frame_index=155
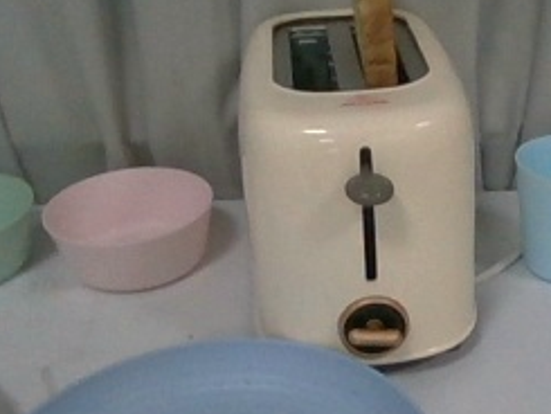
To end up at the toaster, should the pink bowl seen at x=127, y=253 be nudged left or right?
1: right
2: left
1
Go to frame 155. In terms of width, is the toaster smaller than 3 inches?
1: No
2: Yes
1
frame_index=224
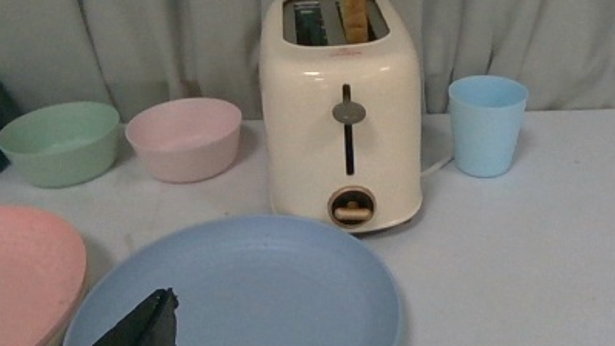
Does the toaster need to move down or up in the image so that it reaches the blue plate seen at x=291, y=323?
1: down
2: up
1
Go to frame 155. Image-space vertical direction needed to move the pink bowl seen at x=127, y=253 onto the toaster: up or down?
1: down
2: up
2
